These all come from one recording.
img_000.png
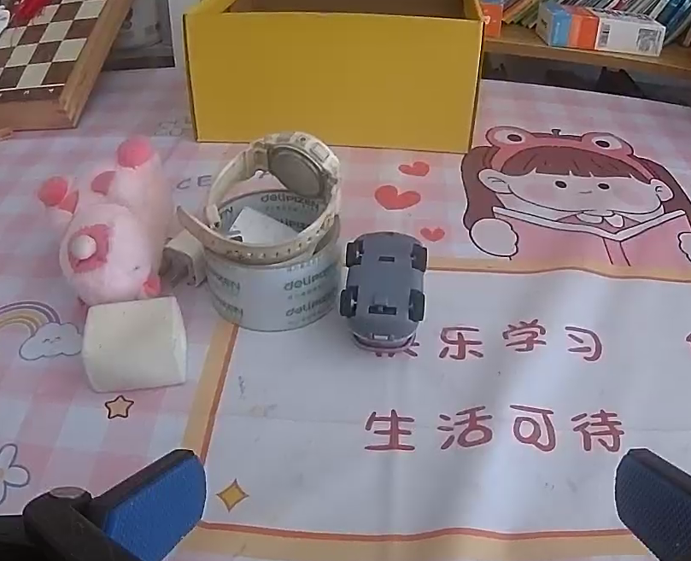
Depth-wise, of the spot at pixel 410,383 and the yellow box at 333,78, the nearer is the spot at pixel 410,383.
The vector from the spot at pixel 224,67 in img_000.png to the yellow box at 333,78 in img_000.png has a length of 9.1 centimetres.
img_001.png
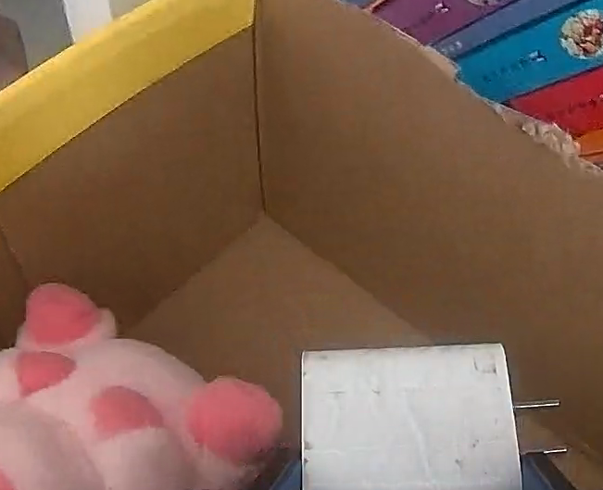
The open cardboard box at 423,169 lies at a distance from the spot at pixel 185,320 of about 11.4 centimetres.
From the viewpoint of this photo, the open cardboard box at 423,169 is 18.1 centimetres away.
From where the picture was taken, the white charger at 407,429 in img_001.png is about 14.2 centimetres away.
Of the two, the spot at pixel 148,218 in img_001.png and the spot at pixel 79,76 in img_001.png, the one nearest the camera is the spot at pixel 79,76 in img_001.png.
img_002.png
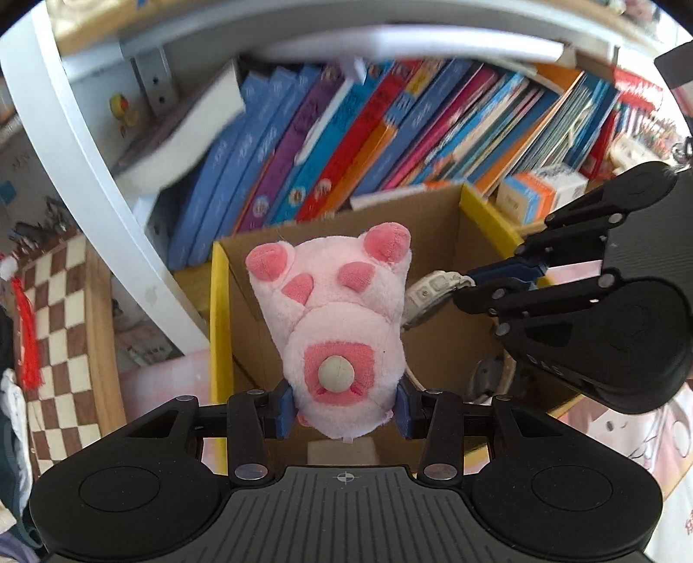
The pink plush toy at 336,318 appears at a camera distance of 12.8 centimetres.
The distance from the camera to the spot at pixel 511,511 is 4.4 centimetres.
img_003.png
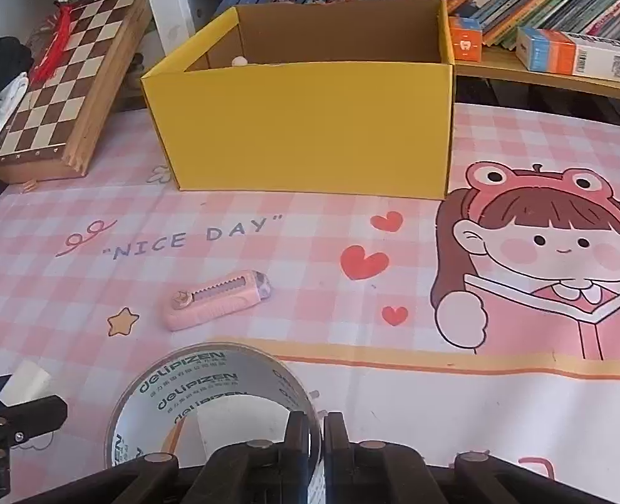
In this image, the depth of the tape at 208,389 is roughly 16.9 centimetres.
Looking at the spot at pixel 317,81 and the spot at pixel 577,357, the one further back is the spot at pixel 317,81.
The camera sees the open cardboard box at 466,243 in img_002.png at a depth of 30.5 centimetres.
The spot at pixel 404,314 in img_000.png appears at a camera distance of 32.4 centimetres.
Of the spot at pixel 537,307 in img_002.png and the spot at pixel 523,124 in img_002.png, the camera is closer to the spot at pixel 537,307 in img_002.png.
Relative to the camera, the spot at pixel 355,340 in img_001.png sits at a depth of 24.4 centimetres.
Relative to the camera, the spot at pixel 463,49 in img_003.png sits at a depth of 47.6 centimetres.
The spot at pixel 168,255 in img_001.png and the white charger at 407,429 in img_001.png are 12.6 centimetres apart.
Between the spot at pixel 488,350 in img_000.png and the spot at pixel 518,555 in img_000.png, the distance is 12.6 centimetres.
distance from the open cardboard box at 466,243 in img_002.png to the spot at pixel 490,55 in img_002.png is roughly 18.6 centimetres
